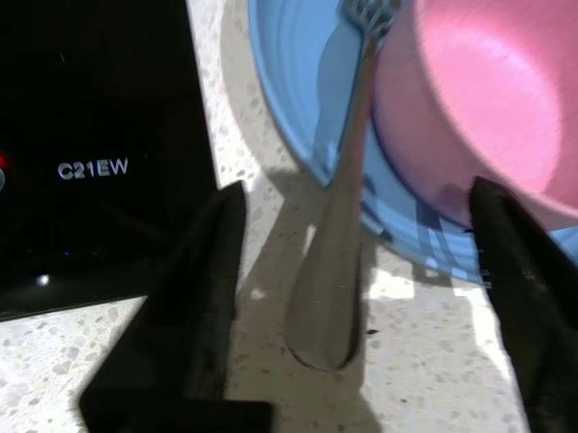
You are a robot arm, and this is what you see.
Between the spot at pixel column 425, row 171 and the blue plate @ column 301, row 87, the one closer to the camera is the spot at pixel column 425, row 171.
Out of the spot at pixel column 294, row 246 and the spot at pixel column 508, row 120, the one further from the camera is the spot at pixel column 508, row 120.
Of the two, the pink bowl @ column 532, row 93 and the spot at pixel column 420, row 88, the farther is the pink bowl @ column 532, row 93.
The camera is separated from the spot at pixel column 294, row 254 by one hundred sixty-three millimetres.
